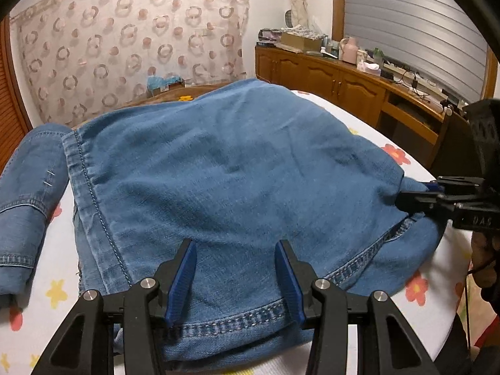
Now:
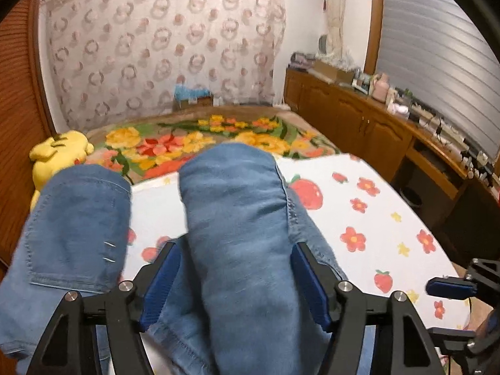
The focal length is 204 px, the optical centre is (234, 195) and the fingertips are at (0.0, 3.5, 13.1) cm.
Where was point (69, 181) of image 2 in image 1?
[30, 137]
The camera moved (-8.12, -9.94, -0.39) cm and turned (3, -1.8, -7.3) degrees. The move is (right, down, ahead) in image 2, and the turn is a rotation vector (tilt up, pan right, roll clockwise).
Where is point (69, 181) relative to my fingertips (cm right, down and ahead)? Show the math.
Match in image 1: (30, 137)
Lens distortion: too large to triangulate
Estimated depth ~ 20.3 cm
Right of the camera ~ -21.8 cm
Down from the camera ~ -1.9 cm
From the fingertips = (right, down, depth) - fingertips = (-21.8, -1.9, 20.3) - (0.0, 3.5, 13.1) = (-21.8, -5.4, 7.2) cm
Between the fingers? no
